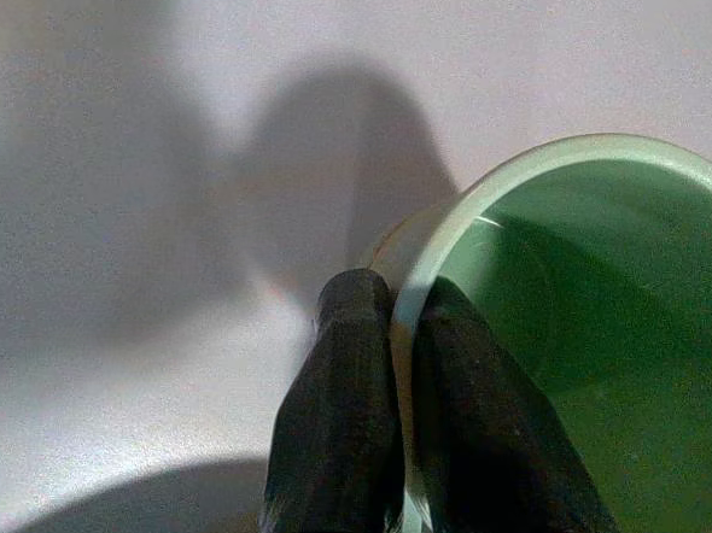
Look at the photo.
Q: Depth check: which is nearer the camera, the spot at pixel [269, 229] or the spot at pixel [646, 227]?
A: the spot at pixel [646, 227]
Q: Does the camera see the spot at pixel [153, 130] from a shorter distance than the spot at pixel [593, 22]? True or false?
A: true
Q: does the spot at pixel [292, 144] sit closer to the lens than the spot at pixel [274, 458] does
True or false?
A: false
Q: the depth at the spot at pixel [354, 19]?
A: 163 millimeters
